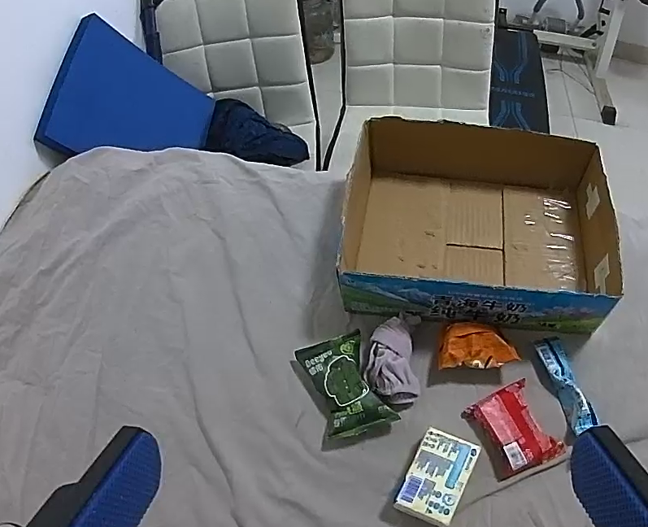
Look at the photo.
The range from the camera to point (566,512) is 45.0 centimetres.
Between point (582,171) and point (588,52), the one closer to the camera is point (582,171).
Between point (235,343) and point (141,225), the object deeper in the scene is point (141,225).
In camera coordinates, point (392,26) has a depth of 107.9 centimetres.
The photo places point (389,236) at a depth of 66.4 centimetres.
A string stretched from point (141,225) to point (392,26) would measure 75.0 centimetres.
